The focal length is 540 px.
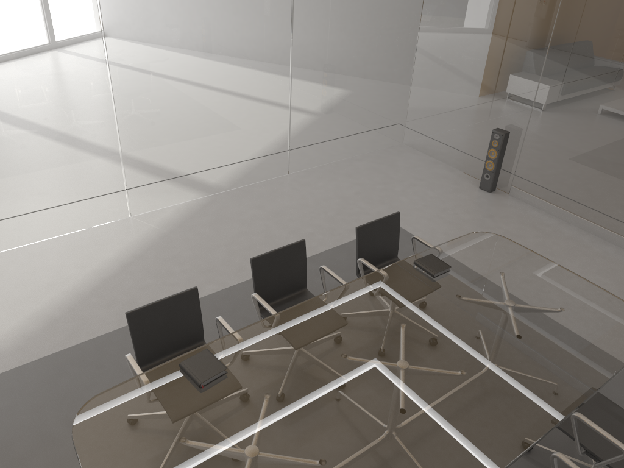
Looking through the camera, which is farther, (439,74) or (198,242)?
(439,74)

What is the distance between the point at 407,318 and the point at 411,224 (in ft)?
8.09

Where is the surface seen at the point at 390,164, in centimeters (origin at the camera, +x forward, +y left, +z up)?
(667, -97, 86)

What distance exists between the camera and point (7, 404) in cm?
332

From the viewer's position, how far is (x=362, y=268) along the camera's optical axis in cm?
375

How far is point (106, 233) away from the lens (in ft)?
16.5

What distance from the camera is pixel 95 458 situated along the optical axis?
2228 mm

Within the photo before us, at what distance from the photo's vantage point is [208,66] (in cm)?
508

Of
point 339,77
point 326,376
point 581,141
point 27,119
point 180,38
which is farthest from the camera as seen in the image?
point 339,77

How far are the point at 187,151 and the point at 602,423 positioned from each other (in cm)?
414

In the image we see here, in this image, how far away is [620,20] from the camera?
4.68 metres

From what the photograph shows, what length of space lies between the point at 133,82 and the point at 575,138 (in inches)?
166

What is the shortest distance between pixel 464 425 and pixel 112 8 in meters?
4.01

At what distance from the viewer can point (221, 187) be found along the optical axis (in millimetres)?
5801

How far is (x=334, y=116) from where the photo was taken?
6315 millimetres

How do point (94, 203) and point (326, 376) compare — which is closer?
point (326, 376)

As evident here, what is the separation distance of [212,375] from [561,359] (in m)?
1.81

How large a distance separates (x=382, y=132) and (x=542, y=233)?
96.4 inches

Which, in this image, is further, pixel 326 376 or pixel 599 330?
pixel 599 330

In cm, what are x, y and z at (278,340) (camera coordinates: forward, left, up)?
(288, 18, -57)

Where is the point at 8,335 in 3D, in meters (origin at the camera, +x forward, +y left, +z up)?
(3.83, 2.15, -0.72)

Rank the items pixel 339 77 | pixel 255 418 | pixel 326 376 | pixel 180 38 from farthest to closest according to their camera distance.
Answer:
pixel 339 77 > pixel 180 38 > pixel 326 376 > pixel 255 418

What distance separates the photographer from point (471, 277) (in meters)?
3.45
